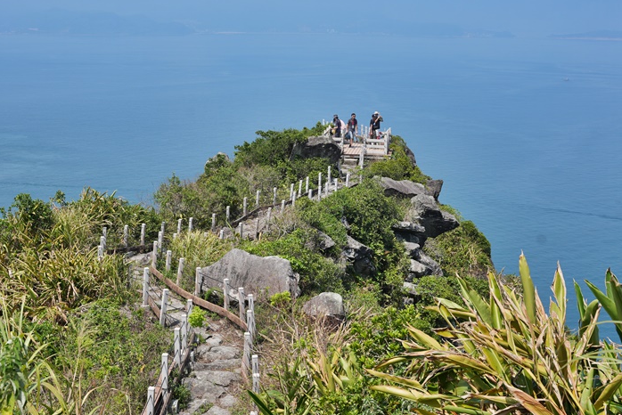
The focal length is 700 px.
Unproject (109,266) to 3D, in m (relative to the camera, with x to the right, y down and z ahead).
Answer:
(-3.80, 1.12, 12.87)

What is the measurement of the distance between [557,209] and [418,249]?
38.7m

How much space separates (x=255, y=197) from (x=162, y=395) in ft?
54.5

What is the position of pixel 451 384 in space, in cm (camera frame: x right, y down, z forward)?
(107, 135, 545)

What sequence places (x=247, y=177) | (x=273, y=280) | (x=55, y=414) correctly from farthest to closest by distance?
(x=247, y=177) → (x=273, y=280) → (x=55, y=414)

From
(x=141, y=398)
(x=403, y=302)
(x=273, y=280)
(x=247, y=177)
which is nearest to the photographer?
(x=141, y=398)

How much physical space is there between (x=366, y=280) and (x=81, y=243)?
7.46 meters

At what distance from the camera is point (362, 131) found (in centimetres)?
4039

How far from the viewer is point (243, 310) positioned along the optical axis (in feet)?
39.0

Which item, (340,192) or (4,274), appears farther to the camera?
(340,192)

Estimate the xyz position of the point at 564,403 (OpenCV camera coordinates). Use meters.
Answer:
(1.61, 1.25, 4.61)

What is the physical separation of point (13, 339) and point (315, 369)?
12.8 ft

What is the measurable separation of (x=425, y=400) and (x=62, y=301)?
865 centimetres

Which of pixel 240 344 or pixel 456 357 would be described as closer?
pixel 456 357

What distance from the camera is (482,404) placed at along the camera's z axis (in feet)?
16.5

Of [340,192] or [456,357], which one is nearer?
[456,357]

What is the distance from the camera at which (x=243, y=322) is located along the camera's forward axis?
452 inches

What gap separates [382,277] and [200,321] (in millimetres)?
8993

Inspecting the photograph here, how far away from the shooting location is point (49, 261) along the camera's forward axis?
12520 mm

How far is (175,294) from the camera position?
43.5 ft

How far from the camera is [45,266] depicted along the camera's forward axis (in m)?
12.3

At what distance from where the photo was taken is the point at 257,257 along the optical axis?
43.5 feet

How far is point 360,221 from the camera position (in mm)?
20480
